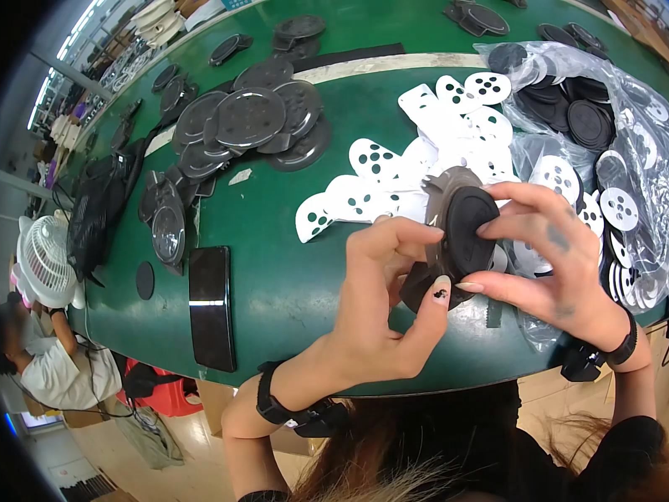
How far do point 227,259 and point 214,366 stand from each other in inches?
5.36

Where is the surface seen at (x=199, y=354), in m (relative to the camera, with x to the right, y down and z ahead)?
(-0.182, 0.133, 0.286)

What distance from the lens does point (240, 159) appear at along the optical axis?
1.040 feet

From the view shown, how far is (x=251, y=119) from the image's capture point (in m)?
0.262

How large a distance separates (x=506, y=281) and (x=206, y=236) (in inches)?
13.26

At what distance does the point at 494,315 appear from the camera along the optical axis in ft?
0.710

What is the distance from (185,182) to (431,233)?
0.331 meters

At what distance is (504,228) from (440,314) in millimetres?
62

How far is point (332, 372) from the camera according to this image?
16.8 centimetres

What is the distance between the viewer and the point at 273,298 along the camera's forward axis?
278 millimetres

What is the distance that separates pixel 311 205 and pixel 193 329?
8.88 inches

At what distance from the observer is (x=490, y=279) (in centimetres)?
13.3

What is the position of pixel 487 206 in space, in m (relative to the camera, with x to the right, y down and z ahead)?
(0.105, -0.031, 0.153)

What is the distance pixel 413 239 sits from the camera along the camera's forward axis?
0.374 feet

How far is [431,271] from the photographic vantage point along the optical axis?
0.447 feet

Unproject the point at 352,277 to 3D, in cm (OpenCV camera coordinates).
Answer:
(0.9, 1.3, 12.7)

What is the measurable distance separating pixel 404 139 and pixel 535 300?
21.9cm

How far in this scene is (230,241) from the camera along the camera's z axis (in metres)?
0.303
